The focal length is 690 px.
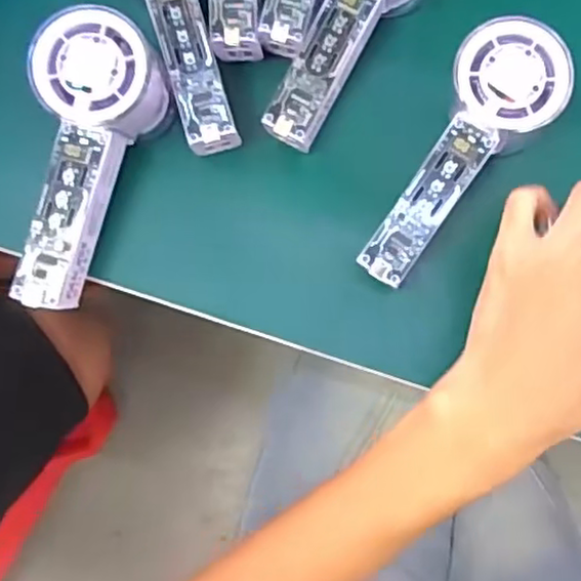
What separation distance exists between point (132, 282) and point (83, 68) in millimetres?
115

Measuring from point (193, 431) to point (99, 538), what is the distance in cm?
23.1

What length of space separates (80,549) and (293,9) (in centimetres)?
111.2

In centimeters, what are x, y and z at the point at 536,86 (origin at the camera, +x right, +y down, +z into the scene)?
(12.1, -10.0, 32.7)

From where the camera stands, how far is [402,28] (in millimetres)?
401

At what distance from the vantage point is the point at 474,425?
31.0 cm

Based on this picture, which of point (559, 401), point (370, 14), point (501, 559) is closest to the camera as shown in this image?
point (559, 401)

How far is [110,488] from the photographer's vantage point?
1.257m

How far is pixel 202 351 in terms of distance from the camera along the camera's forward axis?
127.0 centimetres

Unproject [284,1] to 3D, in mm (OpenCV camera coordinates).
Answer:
(-3, -155, 371)

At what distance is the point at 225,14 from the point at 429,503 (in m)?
0.270

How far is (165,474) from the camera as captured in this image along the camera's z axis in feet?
4.245

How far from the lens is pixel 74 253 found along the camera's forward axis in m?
0.372

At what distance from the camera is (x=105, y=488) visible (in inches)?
49.29

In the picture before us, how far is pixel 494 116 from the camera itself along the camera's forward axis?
1.097 ft

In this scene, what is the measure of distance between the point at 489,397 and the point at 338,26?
8.10 inches

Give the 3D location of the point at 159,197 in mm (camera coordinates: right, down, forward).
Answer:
(-72, -52, 398)

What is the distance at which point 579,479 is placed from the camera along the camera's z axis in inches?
43.30

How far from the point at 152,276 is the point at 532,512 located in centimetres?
32.0

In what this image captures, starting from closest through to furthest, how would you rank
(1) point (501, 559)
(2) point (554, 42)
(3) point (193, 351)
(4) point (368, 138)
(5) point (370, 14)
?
(2) point (554, 42) < (5) point (370, 14) < (4) point (368, 138) < (1) point (501, 559) < (3) point (193, 351)

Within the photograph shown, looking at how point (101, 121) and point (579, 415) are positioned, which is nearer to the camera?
point (579, 415)

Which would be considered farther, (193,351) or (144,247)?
(193,351)

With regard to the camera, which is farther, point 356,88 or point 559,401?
point 356,88
